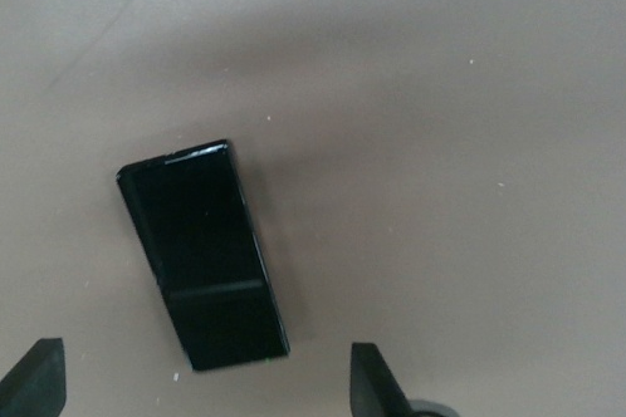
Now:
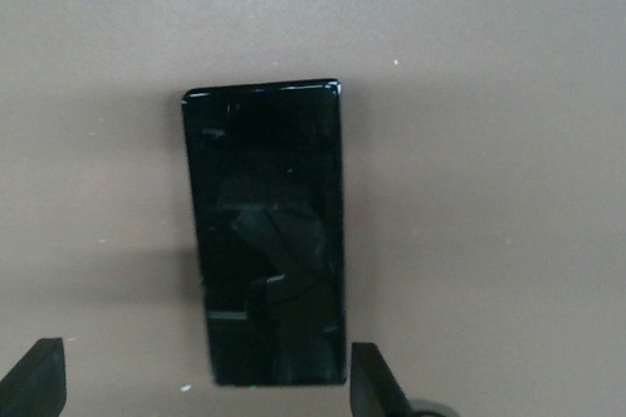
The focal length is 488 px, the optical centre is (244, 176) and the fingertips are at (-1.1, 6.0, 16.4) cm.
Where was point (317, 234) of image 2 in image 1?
[239, 253]
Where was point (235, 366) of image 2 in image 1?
[208, 356]
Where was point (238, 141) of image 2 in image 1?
[164, 198]
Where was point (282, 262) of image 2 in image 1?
[220, 276]
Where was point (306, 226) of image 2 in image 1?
[229, 250]
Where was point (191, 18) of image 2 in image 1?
[109, 116]
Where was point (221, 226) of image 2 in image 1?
[168, 260]
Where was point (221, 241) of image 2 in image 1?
[170, 270]
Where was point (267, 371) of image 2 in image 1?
[233, 355]
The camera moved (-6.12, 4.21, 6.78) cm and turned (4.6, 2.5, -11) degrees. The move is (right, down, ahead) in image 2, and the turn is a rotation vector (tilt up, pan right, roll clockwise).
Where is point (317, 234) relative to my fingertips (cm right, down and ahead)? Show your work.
In image 1: (239, 253)
Lens distortion: small
Corrected for the turn = (239, 253) rotated by (-4.6, -2.5, 11) degrees = (199, 289)
Disparity in x = 199 - 317 = -118 px
Pixels from centre = 199 - 244 = -45 px
Depth = (focal length * move right - pixels from centre * move ahead) / disparity = (488 * (-6.12) - (-45) * 6.78) / (-118) = (-2986.56 - (-305.1)) / (-118) = -2681.46 / (-118) = 22.7 cm
Right of the camera = (x - centre x) * depth / focal length = (317 - 244) * 22.7 / 488 = 3.4 cm
Down from the camera = (y - centre y) * depth / focal length = (234 - 176) * 22.7 / 488 = 2.7 cm
Offset = (right, down, depth) - fingertips = (3.4, 2.7, 22.7) - (-1.1, 6.0, 16.4) = (4.5, -3.3, 6.3) cm
Between the fingers? no
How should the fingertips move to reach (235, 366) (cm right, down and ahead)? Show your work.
In image 1: (208, 356)
Lens distortion: small
Corrected for the turn = (208, 356) rotated by (-4.6, -2.5, 11) degrees = (146, 390)
Disparity in x = 146 - 235 = -89 px
Pixels from centre = 146 - 244 = -98 px
Depth = (focal length * move right - pixels from centre * move ahead) / disparity = (488 * (-6.12) - (-98) * 6.78) / (-89) = (-2986.56 - (-664.44)) / (-89) = -2322.12 / (-89) = 26.1 cm
Right of the camera = (x - centre x) * depth / focal length = (235 - 244) * 26.1 / 488 = -0.5 cm
Down from the camera = (y - centre y) * depth / focal length = (366 - 176) * 26.1 / 488 = 10.2 cm
Offset = (right, down, depth) - fingertips = (-0.5, 10.2, 26.1) - (-1.1, 6.0, 16.4) = (0.6, 4.2, 9.7) cm
Between the fingers? no
